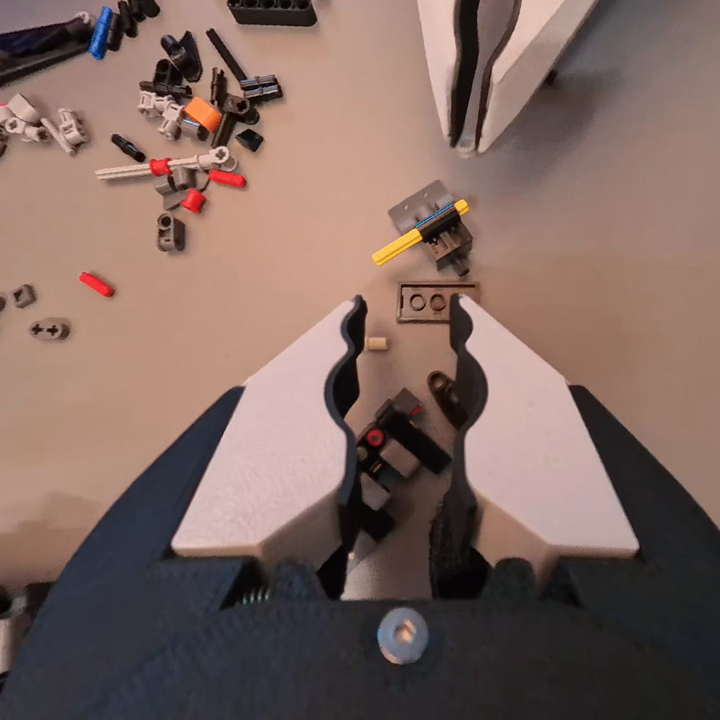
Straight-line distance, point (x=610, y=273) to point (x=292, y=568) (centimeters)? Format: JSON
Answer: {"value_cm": 15.0}
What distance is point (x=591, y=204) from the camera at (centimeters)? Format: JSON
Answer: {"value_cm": 15.2}
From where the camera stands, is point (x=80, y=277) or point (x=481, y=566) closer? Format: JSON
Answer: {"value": "point (x=481, y=566)"}
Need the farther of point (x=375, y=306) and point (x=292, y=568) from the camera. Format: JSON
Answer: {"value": "point (x=375, y=306)"}
